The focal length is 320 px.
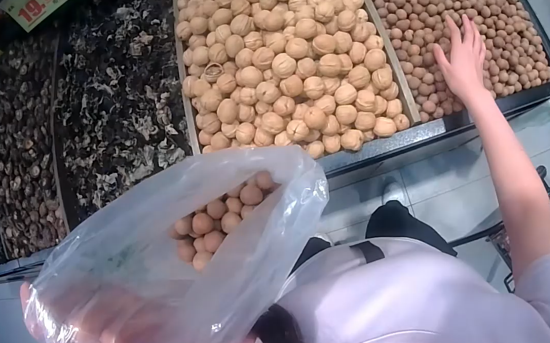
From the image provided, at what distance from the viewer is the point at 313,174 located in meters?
0.268

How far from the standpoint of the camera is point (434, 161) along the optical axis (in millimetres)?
1255

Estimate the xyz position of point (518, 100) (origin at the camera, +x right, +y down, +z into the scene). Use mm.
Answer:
(472, -137, 473)

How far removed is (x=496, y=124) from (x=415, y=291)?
301mm

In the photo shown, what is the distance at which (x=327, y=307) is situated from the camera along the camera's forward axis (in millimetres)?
259

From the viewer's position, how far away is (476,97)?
404mm

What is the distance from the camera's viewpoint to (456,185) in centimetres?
120.5

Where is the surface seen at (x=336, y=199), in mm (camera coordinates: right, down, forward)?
(263, 123, 1335)

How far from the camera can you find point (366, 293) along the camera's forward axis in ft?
0.840

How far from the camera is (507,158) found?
344 millimetres

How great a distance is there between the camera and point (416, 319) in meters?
0.209

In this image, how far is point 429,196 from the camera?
4.071 ft

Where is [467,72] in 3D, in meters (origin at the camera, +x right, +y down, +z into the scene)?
(0.306, -0.160, 0.423)
